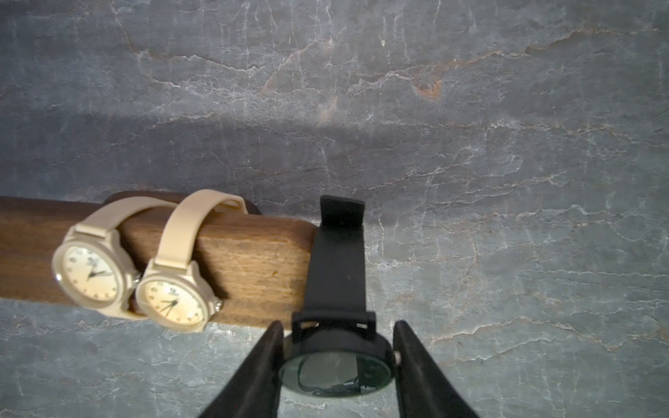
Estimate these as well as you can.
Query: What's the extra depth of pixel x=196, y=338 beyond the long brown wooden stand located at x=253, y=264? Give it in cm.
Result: 10 centimetres.
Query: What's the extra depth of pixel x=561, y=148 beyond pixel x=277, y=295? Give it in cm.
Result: 6 centimetres.
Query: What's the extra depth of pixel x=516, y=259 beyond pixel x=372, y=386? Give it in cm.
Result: 8 centimetres.
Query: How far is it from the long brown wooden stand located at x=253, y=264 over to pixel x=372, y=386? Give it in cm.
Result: 7 centimetres.
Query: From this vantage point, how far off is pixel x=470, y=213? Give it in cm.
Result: 17 centimetres.
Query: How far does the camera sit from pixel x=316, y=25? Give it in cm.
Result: 17 centimetres.
